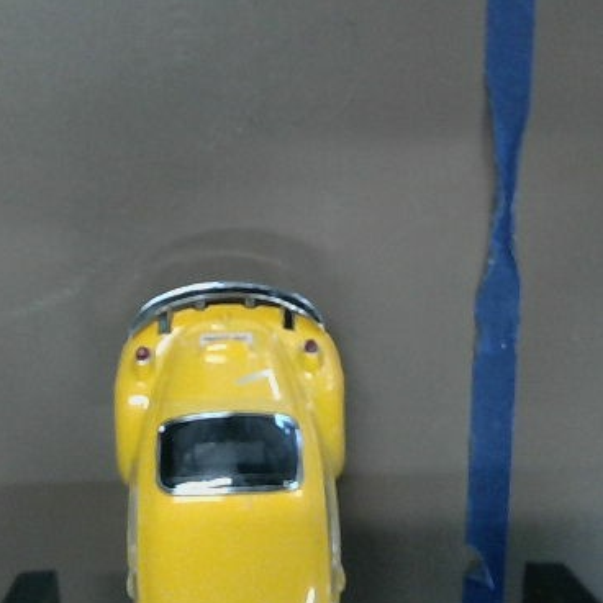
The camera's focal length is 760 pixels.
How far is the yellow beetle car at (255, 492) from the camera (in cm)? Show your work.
Physical span ≈ 3.8 cm
Edge pixels: (129, 494), (334, 492)
Apparent span = √((334 − 129)² + (494 − 492)²) = 205 px
Depth = focal length × physical span / apparent span = 760 × 3.8 / 205 = 14.1 cm
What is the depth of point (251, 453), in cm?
13.8
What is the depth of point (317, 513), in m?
0.136
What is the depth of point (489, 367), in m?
0.173
